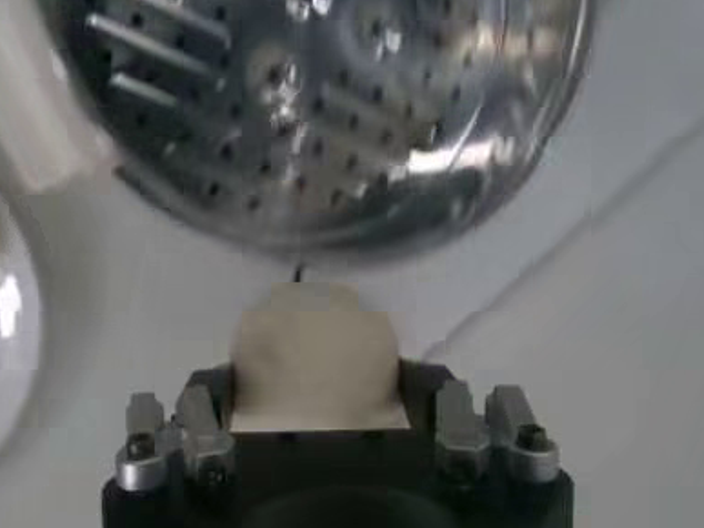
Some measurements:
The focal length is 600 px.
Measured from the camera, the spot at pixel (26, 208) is 42 centimetres away.
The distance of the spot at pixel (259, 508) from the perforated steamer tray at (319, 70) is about 27 centimetres.
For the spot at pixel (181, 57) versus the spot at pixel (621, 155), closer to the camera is the spot at pixel (181, 57).
